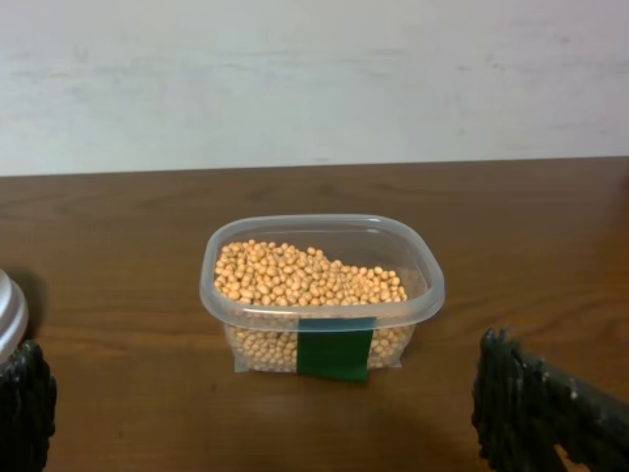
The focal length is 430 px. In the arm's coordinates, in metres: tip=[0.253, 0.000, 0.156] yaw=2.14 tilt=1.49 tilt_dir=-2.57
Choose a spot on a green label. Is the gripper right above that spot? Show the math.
Green label: at (336, 353)
Going straight down, the gripper lands: below the image
Gap right in the image ≈ 0.045 m
Gap up in the image ≈ 0.133 m
Image right, in the arm's axes = (cos(yaw), sin(yaw)) = (cos(2.14), sin(2.14)) = (-0.539, 0.842)
Image up, in the arm's axes = (-sin(yaw), cos(yaw)) = (-0.842, -0.539)
Move = gap right × image right + gap up × image up = 0.045 × (-0.539, 0.842) + 0.133 × (-0.842, -0.539) = (-0.136, -0.034) m
Target = tip + move = (0.253, 0.000) + (-0.136, -0.034) = (0.117, -0.034) m
Length of the move = √((-0.136)² + (-0.034)²) = 0.140 m
Lined up (within 0.02 m)? 0.140 ≥ 0.02, so no
